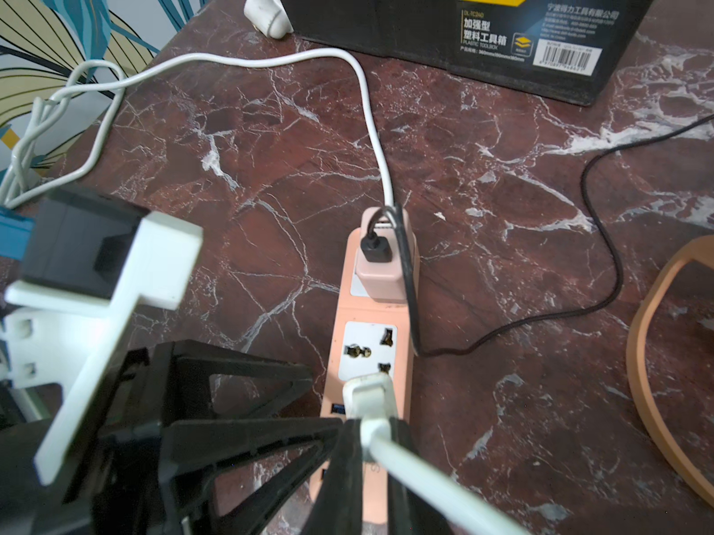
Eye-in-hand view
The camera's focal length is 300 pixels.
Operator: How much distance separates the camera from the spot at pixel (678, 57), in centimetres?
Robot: About 22.8 centimetres
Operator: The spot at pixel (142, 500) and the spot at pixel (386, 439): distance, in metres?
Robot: About 0.103 metres
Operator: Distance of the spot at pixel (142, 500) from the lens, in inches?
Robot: About 4.7 inches
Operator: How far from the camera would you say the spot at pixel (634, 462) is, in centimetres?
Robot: About 15.6 centimetres
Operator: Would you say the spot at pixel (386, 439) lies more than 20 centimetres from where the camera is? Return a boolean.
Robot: False
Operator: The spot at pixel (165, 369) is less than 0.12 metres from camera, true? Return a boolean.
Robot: False
